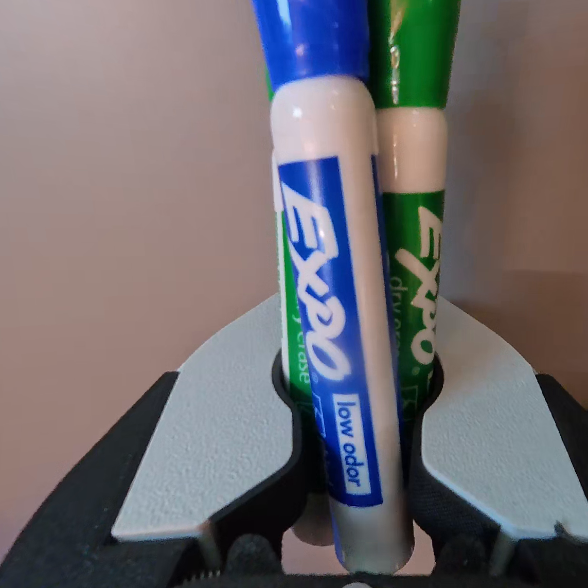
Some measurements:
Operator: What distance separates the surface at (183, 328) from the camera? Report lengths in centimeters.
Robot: 17.0
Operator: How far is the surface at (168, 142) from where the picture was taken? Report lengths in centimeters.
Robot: 13.6
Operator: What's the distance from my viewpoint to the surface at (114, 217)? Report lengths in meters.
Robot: 0.151
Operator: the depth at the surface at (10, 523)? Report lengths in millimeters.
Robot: 254
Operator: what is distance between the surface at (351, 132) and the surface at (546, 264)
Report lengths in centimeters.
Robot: 10.9
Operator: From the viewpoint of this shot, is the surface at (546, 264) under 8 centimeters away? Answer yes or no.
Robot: No
